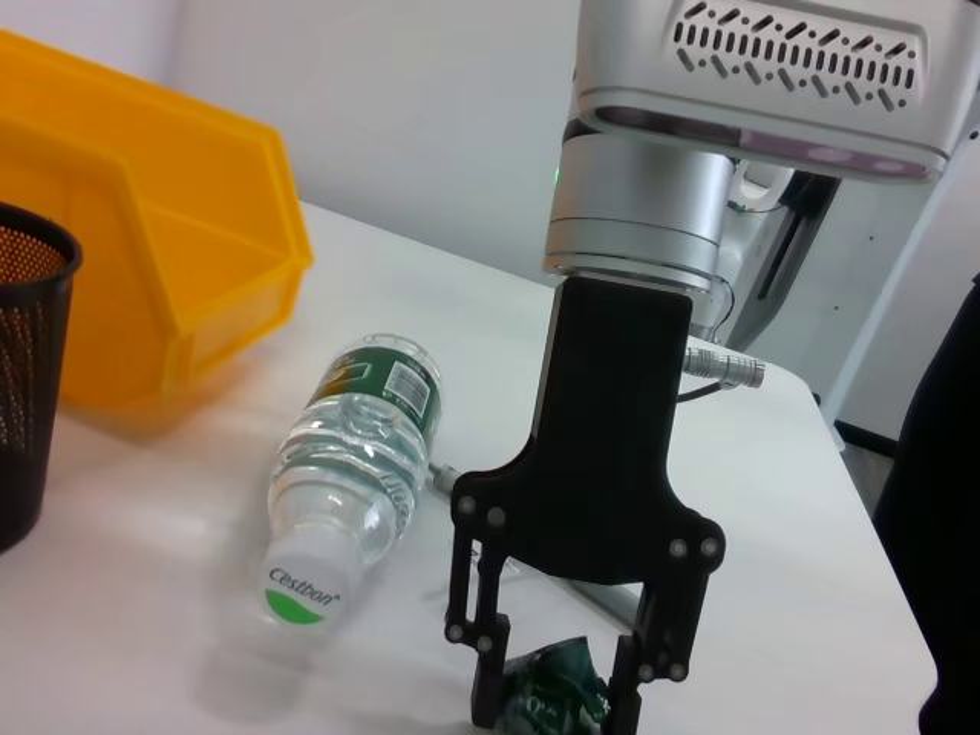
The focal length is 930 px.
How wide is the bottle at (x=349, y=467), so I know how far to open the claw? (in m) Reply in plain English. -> Approximately 0.056 meters.
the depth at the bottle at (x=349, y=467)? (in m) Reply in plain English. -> About 0.348 meters from the camera.
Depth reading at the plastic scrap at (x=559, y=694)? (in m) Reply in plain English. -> Estimated at 0.311 meters.
